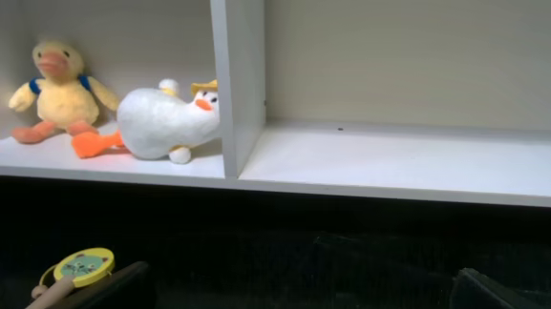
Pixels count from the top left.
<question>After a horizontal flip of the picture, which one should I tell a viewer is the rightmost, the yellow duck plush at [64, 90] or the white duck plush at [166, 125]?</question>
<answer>the yellow duck plush</answer>
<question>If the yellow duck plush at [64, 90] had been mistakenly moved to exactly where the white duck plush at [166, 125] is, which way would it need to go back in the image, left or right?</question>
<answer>left</answer>
